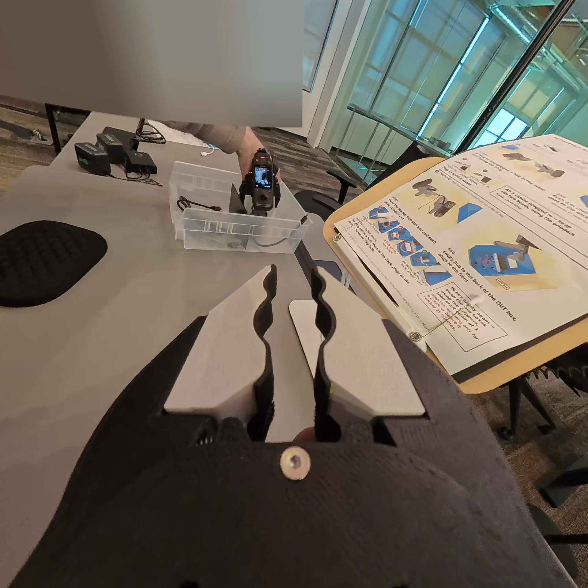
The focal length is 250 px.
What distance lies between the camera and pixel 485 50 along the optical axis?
4.585 metres

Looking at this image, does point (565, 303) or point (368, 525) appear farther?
point (565, 303)

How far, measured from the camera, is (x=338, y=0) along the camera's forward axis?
3774mm

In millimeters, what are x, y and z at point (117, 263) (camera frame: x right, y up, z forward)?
(-314, 53, 438)

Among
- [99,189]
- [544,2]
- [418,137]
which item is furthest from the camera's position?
[418,137]

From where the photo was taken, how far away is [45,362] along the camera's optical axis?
299 millimetres

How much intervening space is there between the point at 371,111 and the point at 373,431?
20.318 ft

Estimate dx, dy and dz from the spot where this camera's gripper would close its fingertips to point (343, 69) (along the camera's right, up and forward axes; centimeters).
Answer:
(82.1, 373.7, 396.8)

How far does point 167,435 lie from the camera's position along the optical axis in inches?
2.28

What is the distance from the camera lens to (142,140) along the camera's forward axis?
3.163 ft

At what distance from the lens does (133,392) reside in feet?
0.219

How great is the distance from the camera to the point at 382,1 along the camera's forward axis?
369.9 cm

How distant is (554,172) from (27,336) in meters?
0.749

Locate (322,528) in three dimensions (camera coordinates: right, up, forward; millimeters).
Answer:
(5, -39, 41)

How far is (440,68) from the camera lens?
4685 millimetres

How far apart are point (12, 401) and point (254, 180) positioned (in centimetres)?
49.3

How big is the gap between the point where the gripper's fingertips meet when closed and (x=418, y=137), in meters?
6.259

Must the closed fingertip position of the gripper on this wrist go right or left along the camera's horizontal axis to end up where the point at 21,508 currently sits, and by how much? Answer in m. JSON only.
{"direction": "left", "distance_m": 0.240}

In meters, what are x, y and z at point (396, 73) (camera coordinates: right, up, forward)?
(1.892, 4.070, 4.557)

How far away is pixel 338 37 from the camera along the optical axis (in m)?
4.092

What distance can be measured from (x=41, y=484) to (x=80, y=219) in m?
0.447

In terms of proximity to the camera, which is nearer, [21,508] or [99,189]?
[21,508]

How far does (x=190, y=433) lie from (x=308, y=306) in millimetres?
467

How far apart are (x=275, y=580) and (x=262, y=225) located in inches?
21.33

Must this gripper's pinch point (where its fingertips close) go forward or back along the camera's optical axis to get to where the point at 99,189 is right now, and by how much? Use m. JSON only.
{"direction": "forward", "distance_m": 0.415}

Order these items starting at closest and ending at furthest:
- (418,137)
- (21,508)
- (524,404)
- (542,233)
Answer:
(21,508) → (542,233) → (524,404) → (418,137)

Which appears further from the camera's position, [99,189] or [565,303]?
[99,189]
